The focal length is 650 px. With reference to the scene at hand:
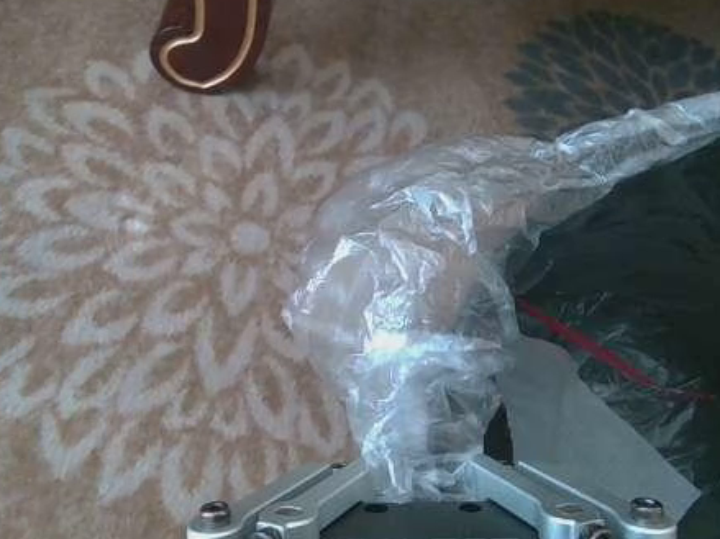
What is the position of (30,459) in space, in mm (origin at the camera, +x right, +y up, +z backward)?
(-214, -124, -417)

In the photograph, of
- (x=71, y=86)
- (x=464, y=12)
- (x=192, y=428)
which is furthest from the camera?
(x=464, y=12)

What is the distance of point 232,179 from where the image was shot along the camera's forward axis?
556 millimetres

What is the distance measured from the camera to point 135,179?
0.535m

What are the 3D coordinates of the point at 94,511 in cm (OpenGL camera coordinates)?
(-17.1, -15.6, -41.0)

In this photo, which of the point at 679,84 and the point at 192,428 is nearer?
the point at 192,428

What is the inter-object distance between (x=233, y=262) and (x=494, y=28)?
0.421 meters

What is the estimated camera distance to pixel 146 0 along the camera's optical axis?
2.074 ft

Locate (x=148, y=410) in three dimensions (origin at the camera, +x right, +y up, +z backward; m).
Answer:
(-0.147, -0.099, -0.448)

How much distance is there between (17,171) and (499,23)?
521 millimetres

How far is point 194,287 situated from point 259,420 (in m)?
0.116

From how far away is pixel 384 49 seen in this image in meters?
0.674

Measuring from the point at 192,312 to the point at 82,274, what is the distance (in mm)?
86

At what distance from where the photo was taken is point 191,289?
19.64 inches

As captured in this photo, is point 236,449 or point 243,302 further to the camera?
point 243,302

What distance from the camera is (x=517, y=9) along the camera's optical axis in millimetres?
757

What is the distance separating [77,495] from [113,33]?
41.2 centimetres

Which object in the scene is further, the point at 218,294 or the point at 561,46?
the point at 561,46

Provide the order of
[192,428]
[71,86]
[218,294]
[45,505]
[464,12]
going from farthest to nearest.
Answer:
[464,12] → [71,86] → [218,294] → [192,428] → [45,505]

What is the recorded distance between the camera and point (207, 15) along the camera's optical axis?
522 millimetres

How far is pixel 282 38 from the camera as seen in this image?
2.128 ft

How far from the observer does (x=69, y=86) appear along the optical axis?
0.565 meters

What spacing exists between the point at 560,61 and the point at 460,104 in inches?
6.11
